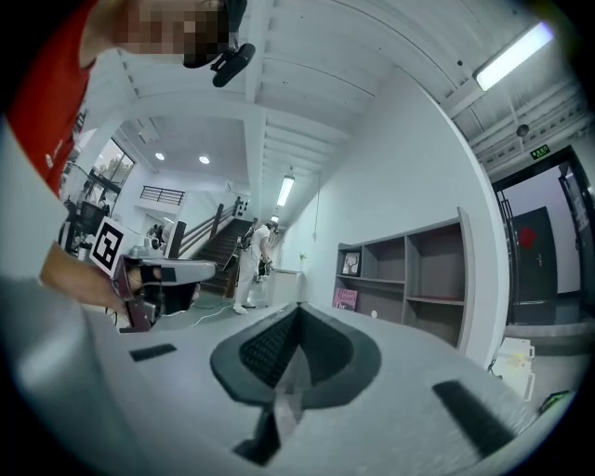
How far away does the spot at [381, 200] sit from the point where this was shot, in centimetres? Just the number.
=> 93.9
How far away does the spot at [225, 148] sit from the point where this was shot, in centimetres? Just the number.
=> 263.7
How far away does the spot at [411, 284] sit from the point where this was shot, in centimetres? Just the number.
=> 50.0
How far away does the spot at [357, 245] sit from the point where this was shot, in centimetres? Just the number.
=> 92.0
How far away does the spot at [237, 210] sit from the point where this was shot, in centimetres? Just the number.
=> 556.2
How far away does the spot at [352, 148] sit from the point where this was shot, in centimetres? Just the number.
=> 144.9
